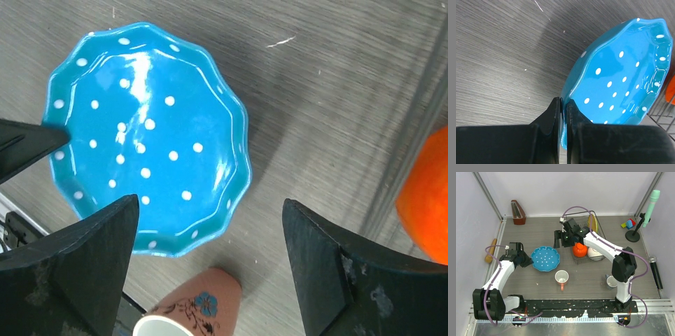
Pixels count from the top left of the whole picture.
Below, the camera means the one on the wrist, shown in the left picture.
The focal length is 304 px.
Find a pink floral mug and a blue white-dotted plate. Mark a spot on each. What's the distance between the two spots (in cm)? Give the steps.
Pink floral mug: pixel (196, 311), depth ≈ 26.1 cm
Blue white-dotted plate: pixel (147, 140), depth ≈ 26.2 cm
Difference across the image ≈ 15.4 cm
Depth difference = 26.2 − 26.1 = 0.1 cm
Total distance = √(difference across the image² + depth difference²) = √(15.4² + 0.1²) = 15.4 cm
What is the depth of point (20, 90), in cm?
42.0
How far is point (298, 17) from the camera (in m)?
0.25
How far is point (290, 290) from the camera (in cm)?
30.9
